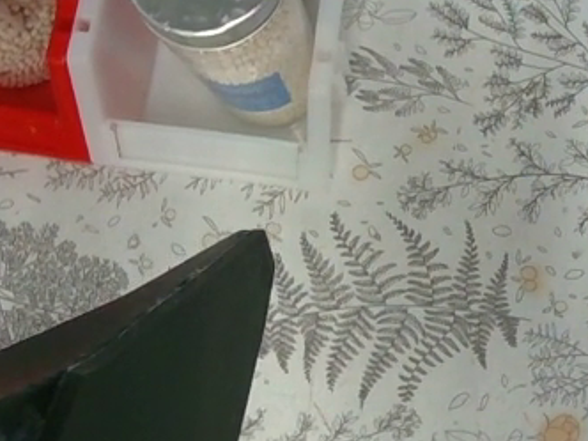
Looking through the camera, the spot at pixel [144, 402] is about 9.9 cm away.
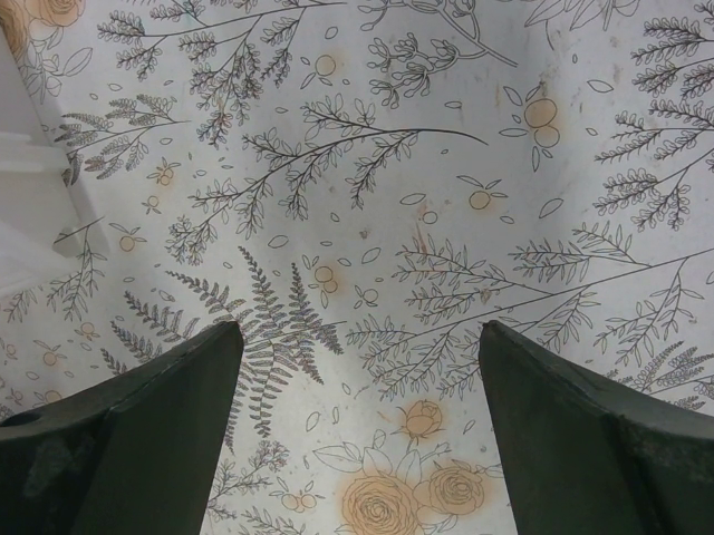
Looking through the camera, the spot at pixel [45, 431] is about 6.7 cm away.
